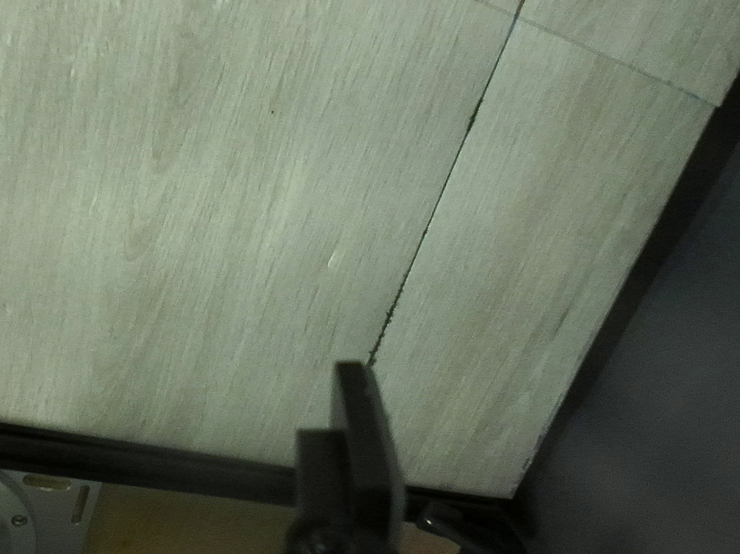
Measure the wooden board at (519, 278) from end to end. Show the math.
True size ≈ 29.4 cm
Endpoints: (429, 485), (615, 62)
Apparent size = √((615 - 429)² + (485 - 62)²) = 462 px
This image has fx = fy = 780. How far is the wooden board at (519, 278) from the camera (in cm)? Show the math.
Depth = focal length · true size / apparent size = 780 · 29.4 / 462 = 49.6 cm
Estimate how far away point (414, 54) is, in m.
0.417
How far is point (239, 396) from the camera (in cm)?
49.0
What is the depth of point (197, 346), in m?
0.466
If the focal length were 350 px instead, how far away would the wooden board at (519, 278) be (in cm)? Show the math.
Depth = focal length · true size / apparent size = 350 · 29.4 / 462 = 22.3 cm
